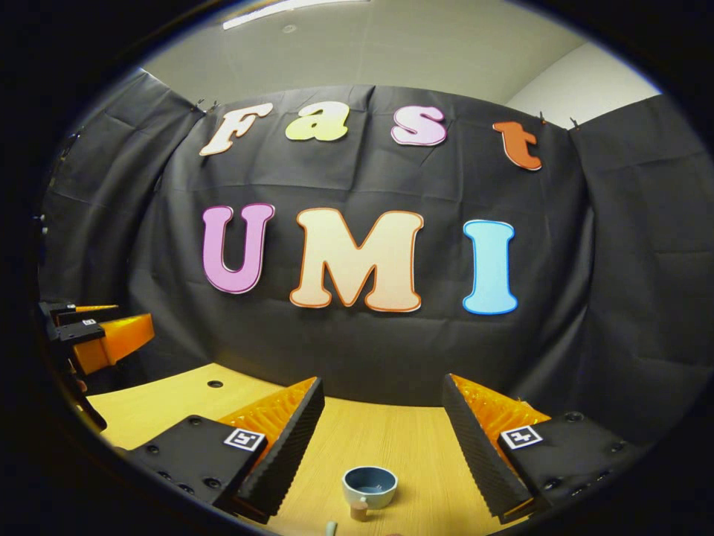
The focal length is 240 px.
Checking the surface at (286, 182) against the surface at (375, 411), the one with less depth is the surface at (375, 411).
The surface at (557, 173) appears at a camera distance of 604 millimeters.
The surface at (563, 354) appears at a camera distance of 514 millimeters.
